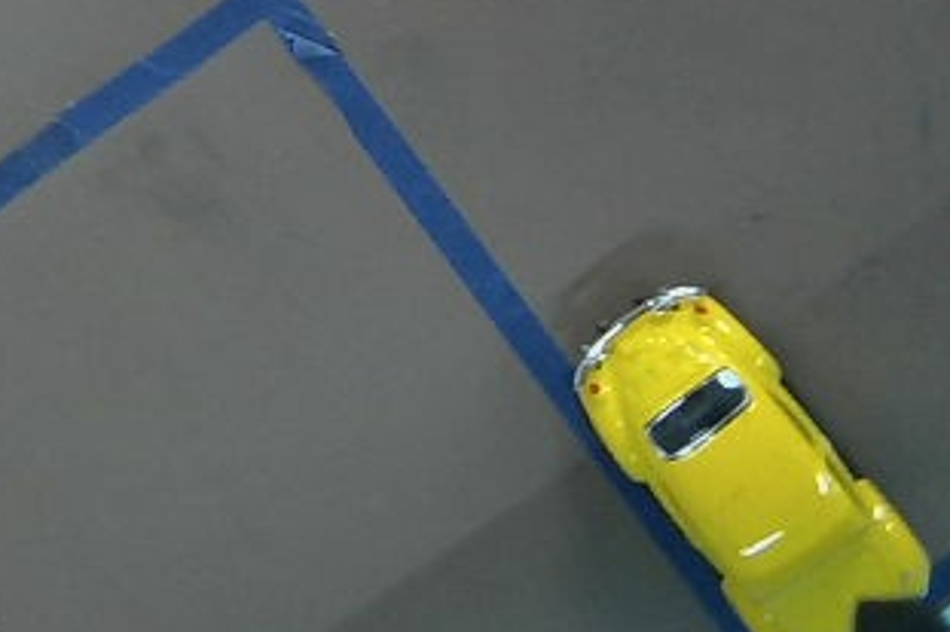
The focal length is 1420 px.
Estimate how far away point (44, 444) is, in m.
0.38
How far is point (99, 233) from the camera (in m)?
0.37
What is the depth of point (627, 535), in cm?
38.5
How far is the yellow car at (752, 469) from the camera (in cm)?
34.4
